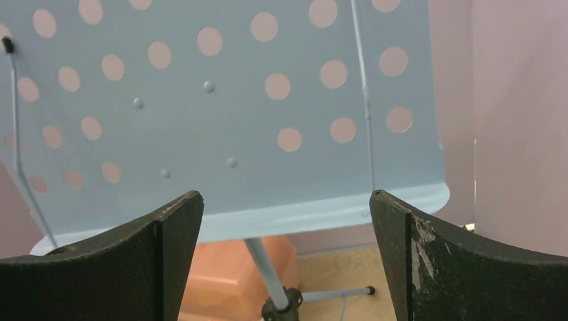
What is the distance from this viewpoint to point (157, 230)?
9.8 cm

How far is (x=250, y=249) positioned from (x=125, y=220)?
137 millimetres

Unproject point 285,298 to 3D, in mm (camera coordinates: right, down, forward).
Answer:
(-5, 180, 391)

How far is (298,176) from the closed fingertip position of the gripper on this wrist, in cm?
9.5

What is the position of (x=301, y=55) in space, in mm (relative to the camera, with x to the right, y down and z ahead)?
(8, -79, 209)

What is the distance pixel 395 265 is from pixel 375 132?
0.417ft

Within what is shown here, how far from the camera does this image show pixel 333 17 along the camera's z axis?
19.8cm

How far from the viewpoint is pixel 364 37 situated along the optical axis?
20.0 cm

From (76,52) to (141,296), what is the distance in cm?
23.0

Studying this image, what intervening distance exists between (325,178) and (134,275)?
0.176 m

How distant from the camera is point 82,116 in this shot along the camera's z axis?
0.251 meters

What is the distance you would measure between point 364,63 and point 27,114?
0.293 m

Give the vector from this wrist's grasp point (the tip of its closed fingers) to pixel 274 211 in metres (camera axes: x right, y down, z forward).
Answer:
(-0.012, 0.025, 0.103)

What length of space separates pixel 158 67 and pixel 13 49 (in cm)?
12.5

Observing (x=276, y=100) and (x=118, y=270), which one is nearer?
(x=118, y=270)

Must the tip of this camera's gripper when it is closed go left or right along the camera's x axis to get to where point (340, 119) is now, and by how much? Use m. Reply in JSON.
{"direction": "right", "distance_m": 0.041}

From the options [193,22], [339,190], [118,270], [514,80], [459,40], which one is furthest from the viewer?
[459,40]

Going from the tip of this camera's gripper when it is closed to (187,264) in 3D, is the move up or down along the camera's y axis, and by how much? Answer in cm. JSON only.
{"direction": "down", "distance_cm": 2.8}

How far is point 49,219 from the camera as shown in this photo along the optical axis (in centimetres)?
30.0

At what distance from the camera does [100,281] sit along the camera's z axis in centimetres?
6.9

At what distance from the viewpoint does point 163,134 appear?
0.246 meters

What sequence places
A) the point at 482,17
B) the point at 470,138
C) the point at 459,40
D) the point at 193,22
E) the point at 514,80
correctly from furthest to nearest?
the point at 470,138
the point at 459,40
the point at 482,17
the point at 514,80
the point at 193,22

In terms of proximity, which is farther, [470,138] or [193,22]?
[470,138]

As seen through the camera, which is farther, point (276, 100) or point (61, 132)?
point (61, 132)

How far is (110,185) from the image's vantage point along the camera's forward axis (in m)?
0.274

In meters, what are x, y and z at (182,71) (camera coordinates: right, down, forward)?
(-0.083, -0.073, 0.225)

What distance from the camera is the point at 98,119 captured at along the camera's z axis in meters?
0.250
